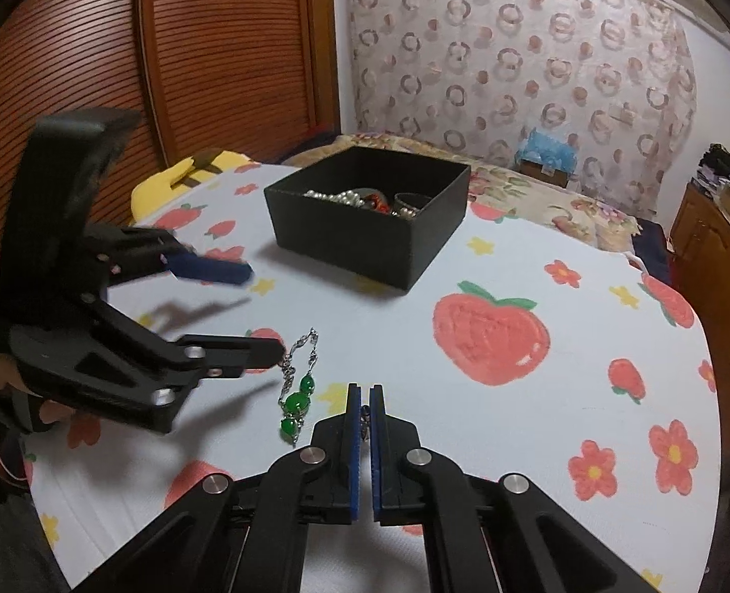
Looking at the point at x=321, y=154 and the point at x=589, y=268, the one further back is the point at x=321, y=154.
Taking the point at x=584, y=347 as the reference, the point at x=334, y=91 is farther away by 175 cm.
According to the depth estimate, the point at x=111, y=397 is 8 cm from the camera.
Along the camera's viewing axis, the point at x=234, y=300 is 22 cm out.
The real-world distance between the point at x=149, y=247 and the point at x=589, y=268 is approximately 34 cm.
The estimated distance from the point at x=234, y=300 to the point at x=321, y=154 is 109 cm.
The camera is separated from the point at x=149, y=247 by 15 cm.
